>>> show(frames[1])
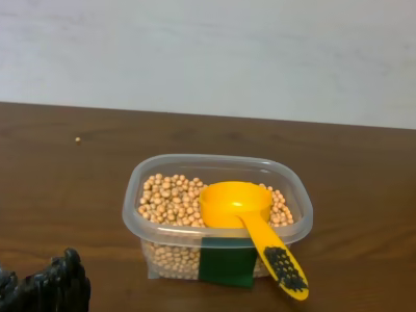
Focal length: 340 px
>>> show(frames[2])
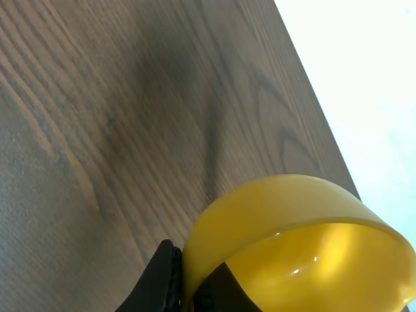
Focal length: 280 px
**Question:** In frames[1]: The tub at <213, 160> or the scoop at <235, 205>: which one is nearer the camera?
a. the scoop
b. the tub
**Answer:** a. the scoop

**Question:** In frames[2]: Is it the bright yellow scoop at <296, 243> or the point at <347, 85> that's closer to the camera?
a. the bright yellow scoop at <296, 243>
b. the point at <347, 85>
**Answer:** a. the bright yellow scoop at <296, 243>

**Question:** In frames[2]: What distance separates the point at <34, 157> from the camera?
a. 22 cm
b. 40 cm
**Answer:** a. 22 cm

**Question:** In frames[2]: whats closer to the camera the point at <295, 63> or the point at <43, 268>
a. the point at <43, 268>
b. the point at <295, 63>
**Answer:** a. the point at <43, 268>

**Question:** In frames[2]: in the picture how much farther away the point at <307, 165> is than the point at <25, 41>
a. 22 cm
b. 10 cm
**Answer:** a. 22 cm

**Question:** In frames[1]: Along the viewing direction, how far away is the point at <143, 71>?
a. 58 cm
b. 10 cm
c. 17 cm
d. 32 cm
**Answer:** a. 58 cm

